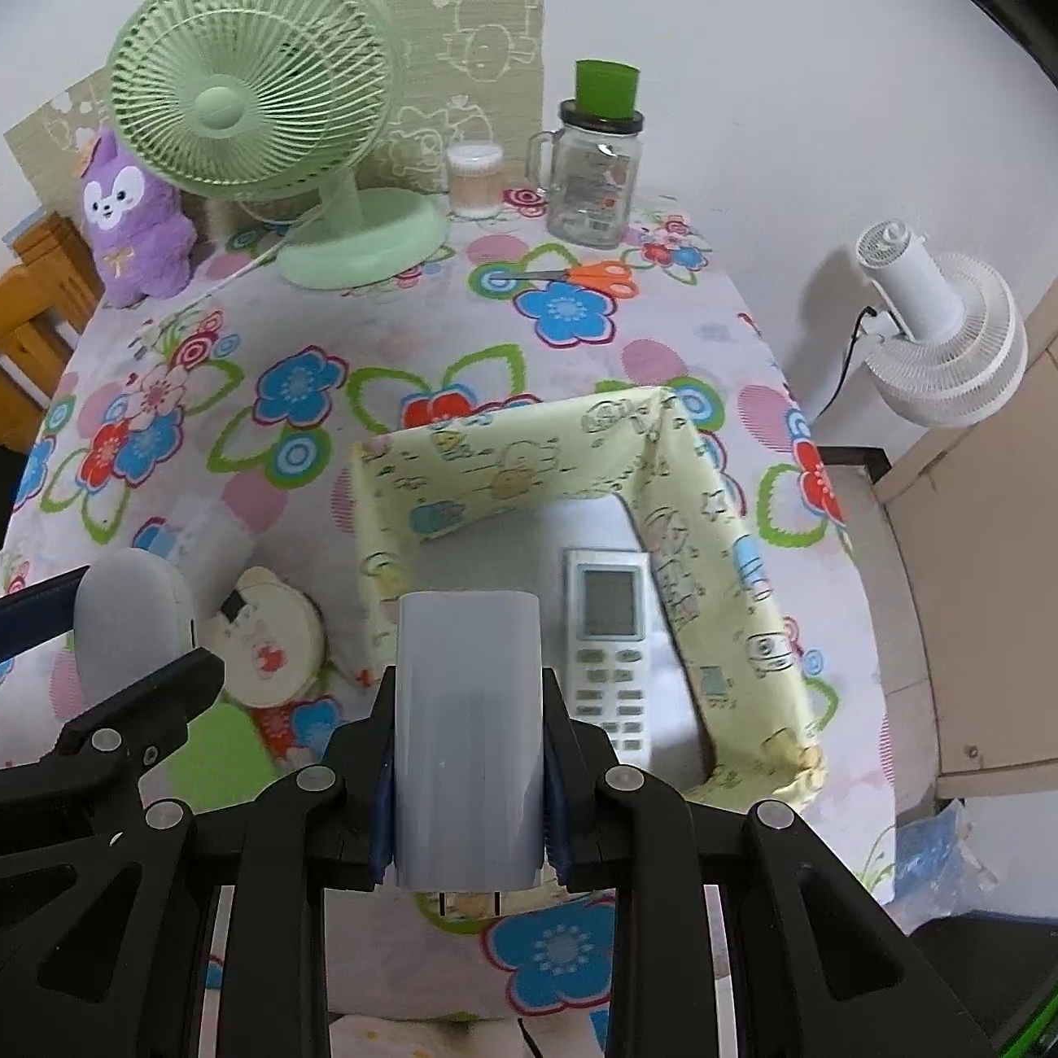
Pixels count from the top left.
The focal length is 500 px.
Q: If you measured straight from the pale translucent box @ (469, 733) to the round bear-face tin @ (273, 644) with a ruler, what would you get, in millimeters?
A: About 213 mm.
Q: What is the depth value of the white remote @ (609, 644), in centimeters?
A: About 24 cm.
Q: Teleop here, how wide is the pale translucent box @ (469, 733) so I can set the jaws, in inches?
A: About 1 in.
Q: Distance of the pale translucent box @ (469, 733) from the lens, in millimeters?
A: About 84 mm.
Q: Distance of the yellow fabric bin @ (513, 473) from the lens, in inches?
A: About 10 in.
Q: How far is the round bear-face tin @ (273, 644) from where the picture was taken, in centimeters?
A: About 27 cm.
